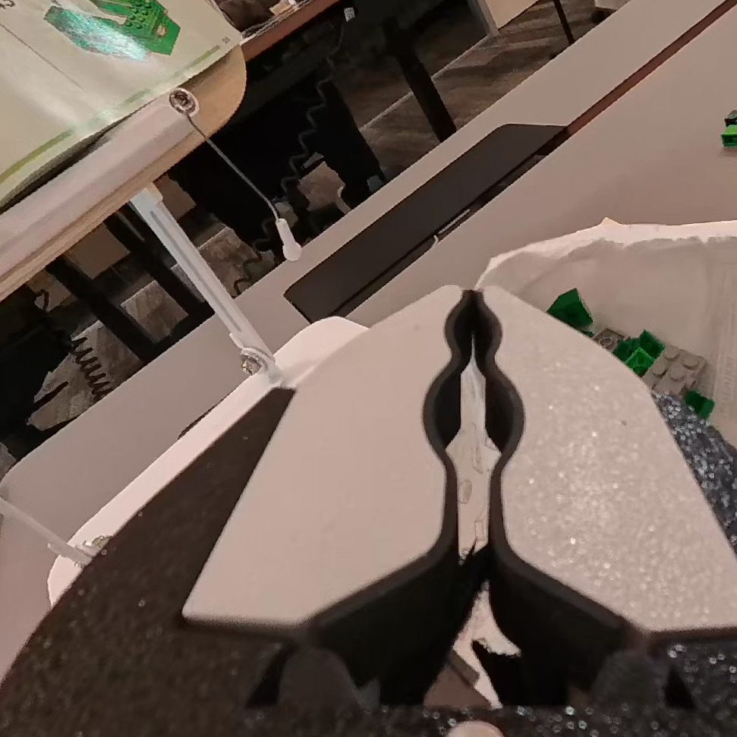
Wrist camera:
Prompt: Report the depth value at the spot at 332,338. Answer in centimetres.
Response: 41.2 centimetres or so.

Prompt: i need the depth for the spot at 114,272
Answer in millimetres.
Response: About 3810 millimetres.

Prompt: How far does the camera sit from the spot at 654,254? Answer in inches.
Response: It's about 6.3 inches away.

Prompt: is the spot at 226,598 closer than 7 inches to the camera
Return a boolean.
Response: true

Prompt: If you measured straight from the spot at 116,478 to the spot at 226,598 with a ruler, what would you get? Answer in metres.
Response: It's about 0.408 metres.

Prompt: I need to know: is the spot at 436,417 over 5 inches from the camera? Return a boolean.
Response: false

